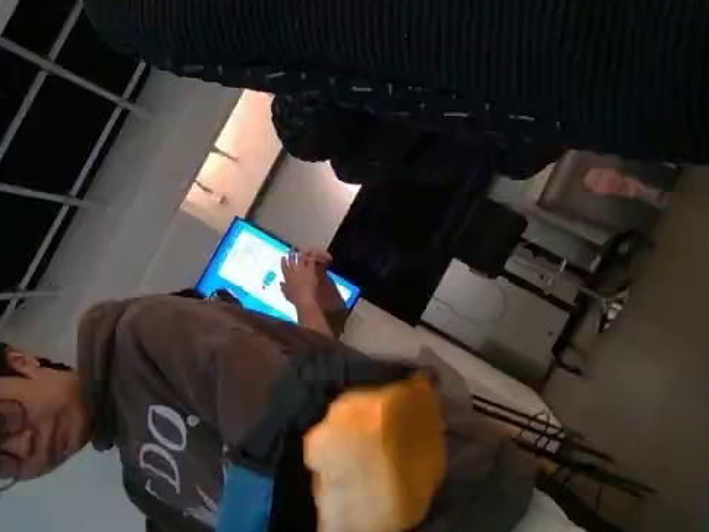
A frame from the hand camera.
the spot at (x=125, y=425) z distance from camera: 76.6 cm
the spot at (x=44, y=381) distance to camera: 73.9 cm
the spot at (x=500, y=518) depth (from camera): 65.1 cm
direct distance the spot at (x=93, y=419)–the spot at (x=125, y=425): 4.6 cm
